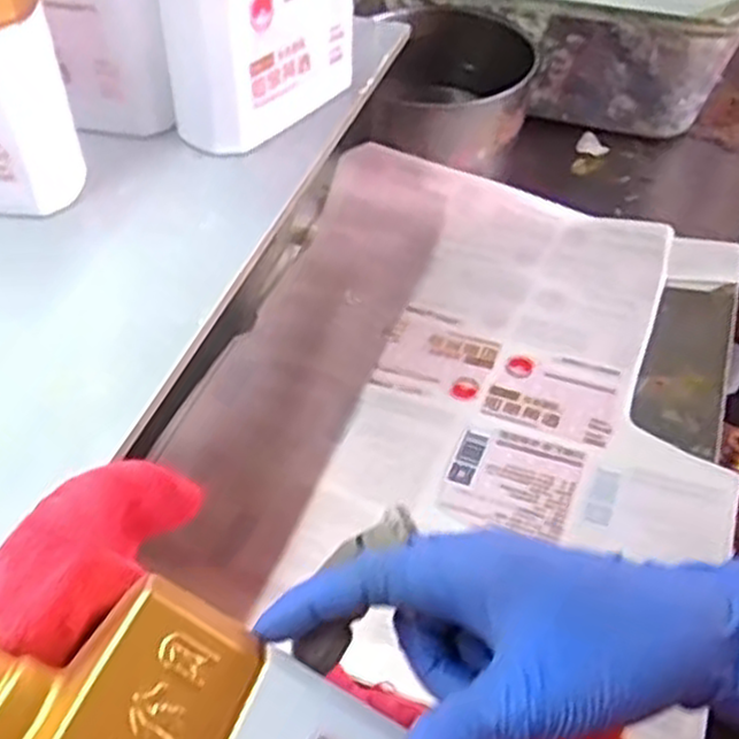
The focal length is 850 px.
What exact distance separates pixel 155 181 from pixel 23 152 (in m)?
0.084

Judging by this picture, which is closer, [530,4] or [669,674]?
[669,674]

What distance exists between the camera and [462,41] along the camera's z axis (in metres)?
0.688

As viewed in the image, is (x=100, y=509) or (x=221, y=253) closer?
(x=100, y=509)

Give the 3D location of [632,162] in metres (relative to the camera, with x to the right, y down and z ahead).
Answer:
(0.195, -0.151, 0.683)

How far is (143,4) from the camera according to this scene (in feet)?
1.412

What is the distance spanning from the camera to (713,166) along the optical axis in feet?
2.285

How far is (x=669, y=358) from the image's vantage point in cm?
53.0

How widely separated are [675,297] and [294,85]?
0.276 metres

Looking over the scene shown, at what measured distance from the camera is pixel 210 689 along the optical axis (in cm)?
23.3

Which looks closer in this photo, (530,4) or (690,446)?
(690,446)

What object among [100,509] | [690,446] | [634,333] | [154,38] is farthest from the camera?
[634,333]

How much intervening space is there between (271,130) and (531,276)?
0.204m

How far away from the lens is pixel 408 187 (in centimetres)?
62.2

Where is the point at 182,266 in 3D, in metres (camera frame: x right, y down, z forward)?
(-0.113, -0.060, 0.508)

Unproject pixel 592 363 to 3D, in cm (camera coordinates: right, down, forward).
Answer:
(13.3, -0.1, 53.1)

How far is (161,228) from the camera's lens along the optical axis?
0.490m

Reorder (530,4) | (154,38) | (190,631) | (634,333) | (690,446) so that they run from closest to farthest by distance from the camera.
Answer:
(190,631)
(154,38)
(690,446)
(634,333)
(530,4)

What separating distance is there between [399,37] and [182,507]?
0.358 meters

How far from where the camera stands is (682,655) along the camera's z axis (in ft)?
0.814

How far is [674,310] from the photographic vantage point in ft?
1.838

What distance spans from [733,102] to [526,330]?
0.318 m

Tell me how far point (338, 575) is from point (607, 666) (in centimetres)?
8.5
